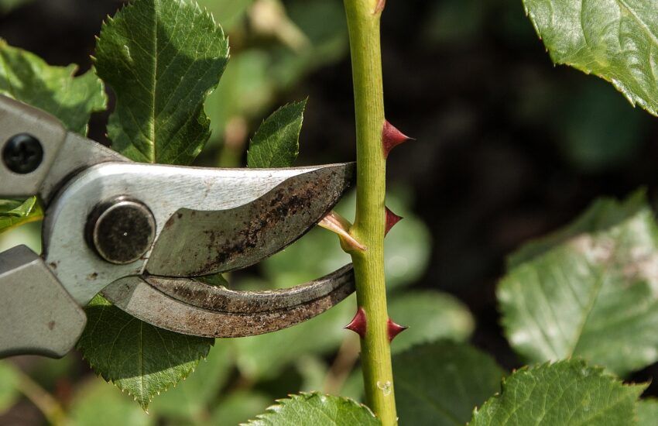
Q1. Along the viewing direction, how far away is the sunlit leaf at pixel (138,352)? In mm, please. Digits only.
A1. 311

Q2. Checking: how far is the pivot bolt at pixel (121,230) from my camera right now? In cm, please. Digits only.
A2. 29

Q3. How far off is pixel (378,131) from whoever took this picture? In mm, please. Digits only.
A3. 287

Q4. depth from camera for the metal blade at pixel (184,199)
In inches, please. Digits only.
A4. 12

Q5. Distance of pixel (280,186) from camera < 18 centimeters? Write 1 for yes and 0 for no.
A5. 0

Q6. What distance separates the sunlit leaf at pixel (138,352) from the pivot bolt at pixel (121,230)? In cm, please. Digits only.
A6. 4

